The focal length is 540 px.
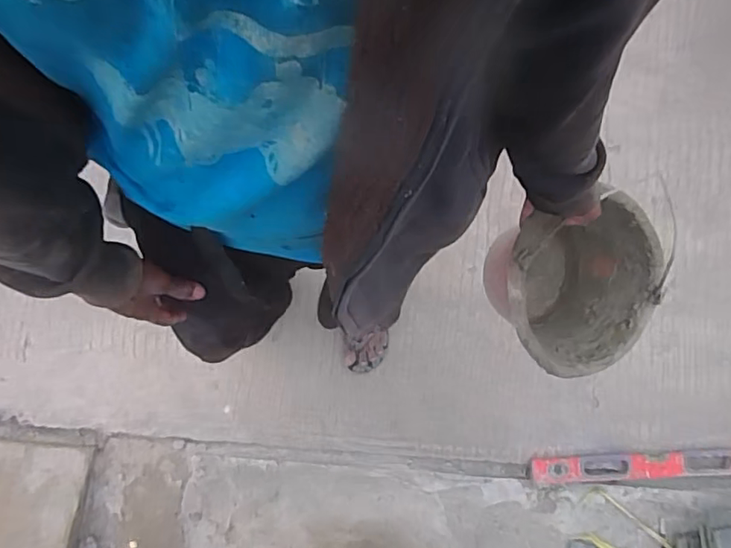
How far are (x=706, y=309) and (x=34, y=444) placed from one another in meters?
1.584

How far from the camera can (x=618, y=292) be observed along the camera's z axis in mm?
792

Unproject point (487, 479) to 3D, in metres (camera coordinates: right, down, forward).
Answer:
(0.277, 0.469, 1.186)

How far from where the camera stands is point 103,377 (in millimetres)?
1283

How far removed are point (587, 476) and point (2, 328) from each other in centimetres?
139.8

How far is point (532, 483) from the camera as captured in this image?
1176mm

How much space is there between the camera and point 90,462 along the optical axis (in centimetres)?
124.0

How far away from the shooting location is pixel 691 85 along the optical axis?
1.385 meters

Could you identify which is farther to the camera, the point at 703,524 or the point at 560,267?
the point at 703,524

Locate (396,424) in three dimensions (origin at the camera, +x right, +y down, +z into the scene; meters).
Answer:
(0.072, 0.354, 1.236)

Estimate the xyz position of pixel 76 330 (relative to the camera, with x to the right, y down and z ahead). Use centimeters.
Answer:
(-67.6, 14.0, 130.1)

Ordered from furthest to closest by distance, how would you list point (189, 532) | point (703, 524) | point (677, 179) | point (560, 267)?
1. point (677, 179)
2. point (189, 532)
3. point (703, 524)
4. point (560, 267)

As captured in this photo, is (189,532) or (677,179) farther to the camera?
(677,179)

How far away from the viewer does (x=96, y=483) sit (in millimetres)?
1231

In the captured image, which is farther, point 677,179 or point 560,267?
point 677,179

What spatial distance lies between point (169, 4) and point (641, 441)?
1.276 meters

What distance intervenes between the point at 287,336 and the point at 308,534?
449 millimetres

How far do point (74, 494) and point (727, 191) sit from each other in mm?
1682

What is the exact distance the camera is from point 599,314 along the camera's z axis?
79.9 centimetres

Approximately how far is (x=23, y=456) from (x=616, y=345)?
1271mm

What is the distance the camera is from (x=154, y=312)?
60.3 centimetres

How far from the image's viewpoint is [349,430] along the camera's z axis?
1234 millimetres

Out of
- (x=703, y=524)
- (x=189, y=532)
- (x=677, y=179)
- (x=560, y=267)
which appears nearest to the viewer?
(x=560, y=267)
